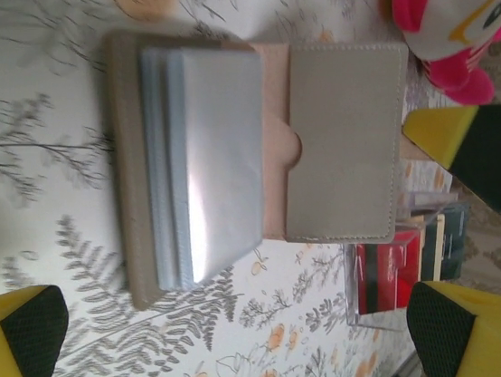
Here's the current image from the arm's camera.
(1) Should a centred tool travel away from or towards the right side of the frame to grab the half-open holder at (331, 98)?
Solution: towards
(2) Suppose the picture is rotated 270 degrees counterclockwise. Is the half-open holder at (331, 98) then in the top or bottom half?
Solution: bottom
